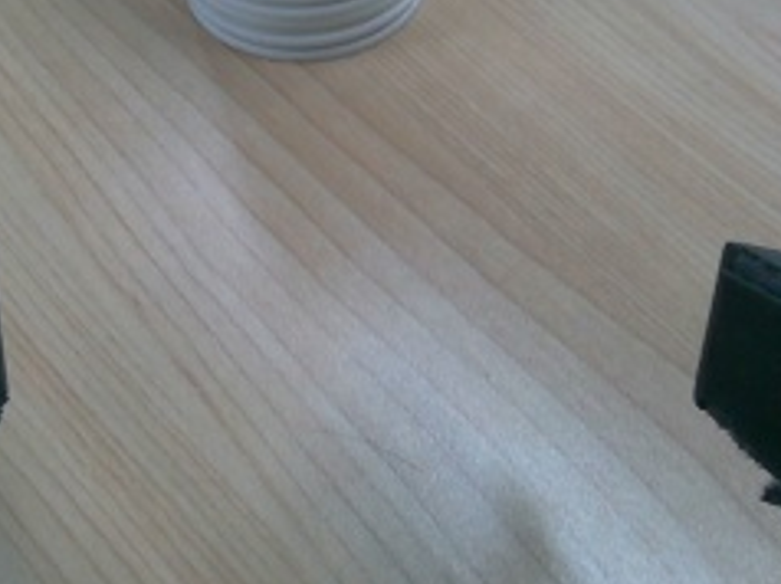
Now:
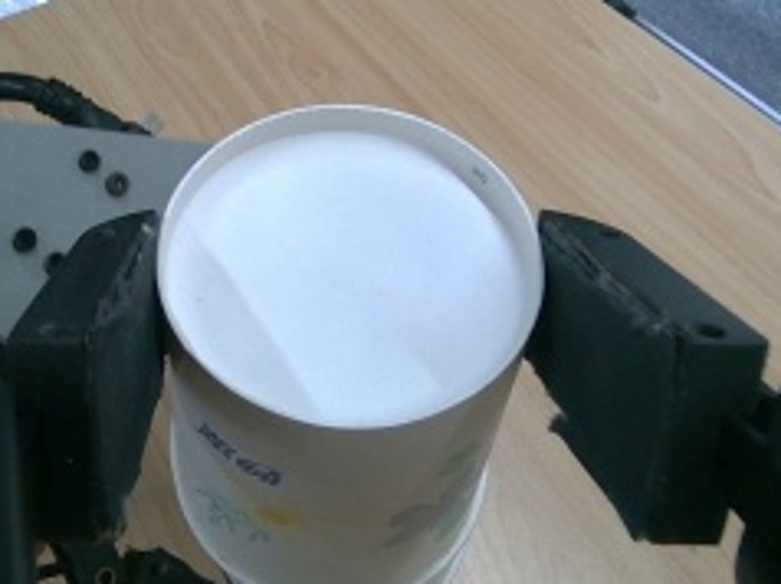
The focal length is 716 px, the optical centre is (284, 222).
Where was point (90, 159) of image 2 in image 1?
moved
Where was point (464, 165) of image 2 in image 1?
out of view
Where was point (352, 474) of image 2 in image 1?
moved
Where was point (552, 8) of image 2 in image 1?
out of view
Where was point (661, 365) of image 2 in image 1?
on the gripper
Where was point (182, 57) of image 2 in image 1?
out of view
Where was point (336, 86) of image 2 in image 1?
out of view
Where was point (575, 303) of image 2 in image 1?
on the gripper
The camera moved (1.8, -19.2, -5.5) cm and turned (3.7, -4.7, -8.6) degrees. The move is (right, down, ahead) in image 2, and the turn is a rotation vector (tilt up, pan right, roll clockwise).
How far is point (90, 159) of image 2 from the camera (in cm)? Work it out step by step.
Same point in image 1: it moved, so can't triangulate
Depth: about 14.1 cm
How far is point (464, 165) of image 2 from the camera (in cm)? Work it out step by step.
Same point in image 1: out of view, so can't triangulate
Depth: about 10.2 cm
